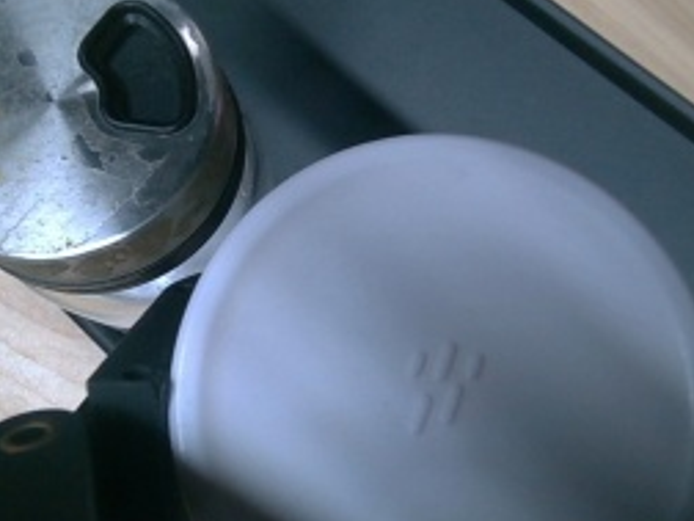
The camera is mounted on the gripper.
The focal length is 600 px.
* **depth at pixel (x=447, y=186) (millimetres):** 65
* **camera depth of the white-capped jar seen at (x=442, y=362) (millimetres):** 60
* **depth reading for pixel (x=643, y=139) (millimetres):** 214
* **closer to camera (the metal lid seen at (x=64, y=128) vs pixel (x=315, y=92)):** metal lid seen at (x=64, y=128)
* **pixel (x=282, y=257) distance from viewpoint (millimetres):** 63
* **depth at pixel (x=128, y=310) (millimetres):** 113
